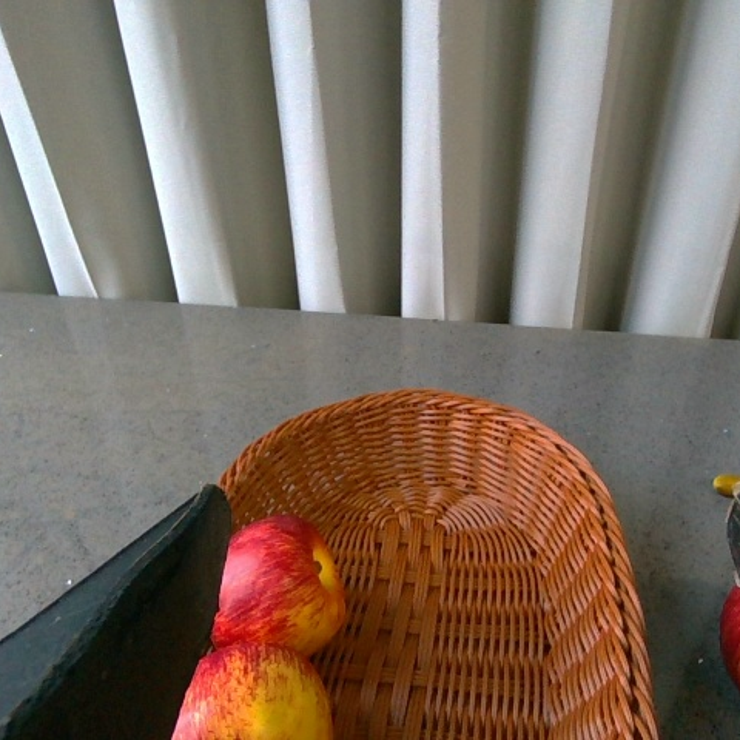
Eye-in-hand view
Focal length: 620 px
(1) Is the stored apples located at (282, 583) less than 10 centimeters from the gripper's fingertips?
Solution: No.
